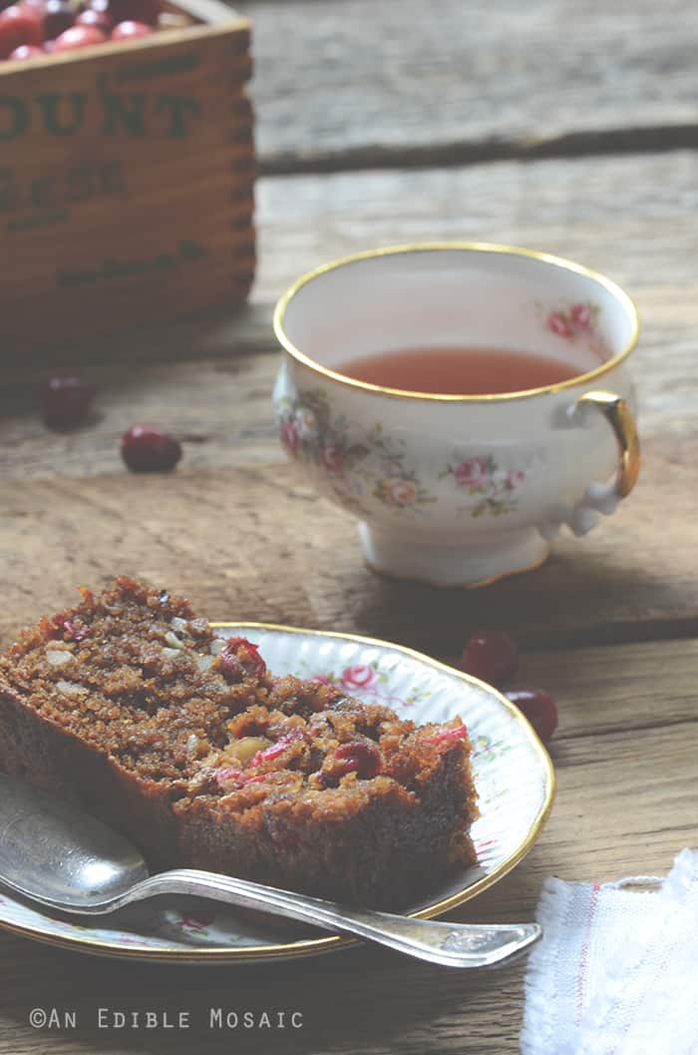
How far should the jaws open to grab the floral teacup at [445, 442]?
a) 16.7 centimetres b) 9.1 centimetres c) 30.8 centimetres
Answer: b
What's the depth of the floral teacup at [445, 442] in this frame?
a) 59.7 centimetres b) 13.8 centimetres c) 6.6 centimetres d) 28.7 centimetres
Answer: a
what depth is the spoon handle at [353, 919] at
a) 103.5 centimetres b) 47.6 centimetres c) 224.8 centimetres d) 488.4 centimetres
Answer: b
